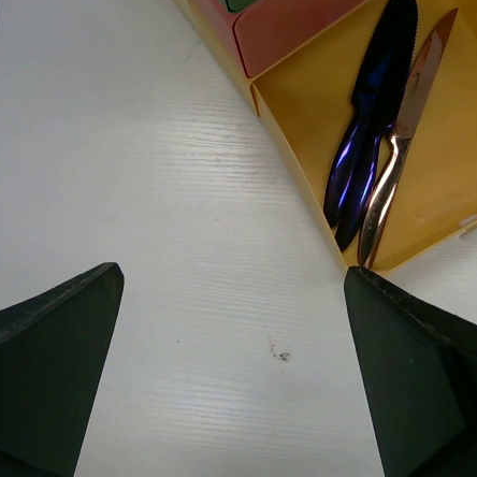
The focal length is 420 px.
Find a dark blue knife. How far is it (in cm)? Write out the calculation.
Pixel: (389, 95)
Endpoints: (342, 250), (416, 3)
Size in pixels = √((416 - 342)² + (250 - 3)²) = 258 px
Actual size ≈ 20.6 cm
Depth = focal length · actual size / size in pixels = 420 · 20.6 / 258 = 33.5 cm
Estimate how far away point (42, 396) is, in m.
0.095
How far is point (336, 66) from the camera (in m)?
0.340
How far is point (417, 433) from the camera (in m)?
0.088
